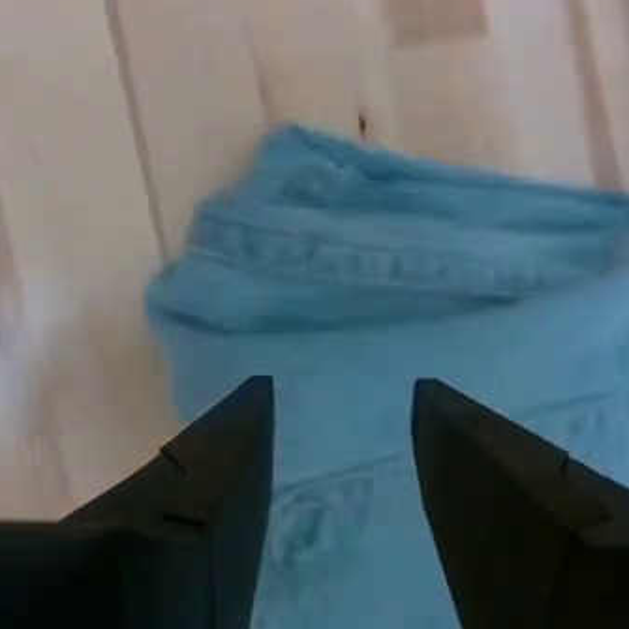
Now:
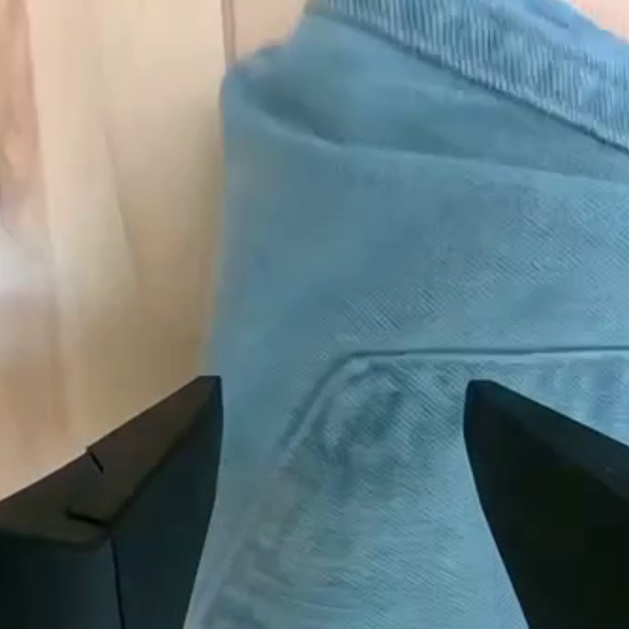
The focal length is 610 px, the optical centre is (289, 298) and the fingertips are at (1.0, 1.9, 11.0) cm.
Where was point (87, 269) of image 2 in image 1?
[74, 414]
